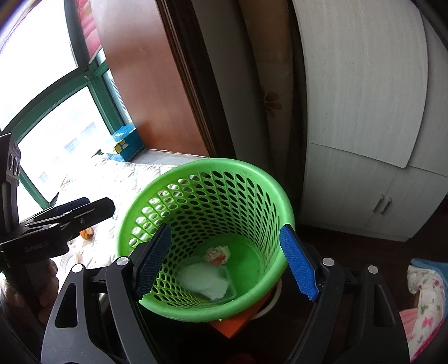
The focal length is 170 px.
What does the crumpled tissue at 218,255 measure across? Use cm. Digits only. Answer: 6.2
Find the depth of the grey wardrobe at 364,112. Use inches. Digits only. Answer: 12.5
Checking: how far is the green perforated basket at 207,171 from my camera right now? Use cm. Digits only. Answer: 32.6
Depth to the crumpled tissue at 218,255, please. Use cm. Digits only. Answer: 39.2
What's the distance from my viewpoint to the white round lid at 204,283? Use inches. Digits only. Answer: 13.1
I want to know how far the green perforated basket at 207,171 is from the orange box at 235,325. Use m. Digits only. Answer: 0.414
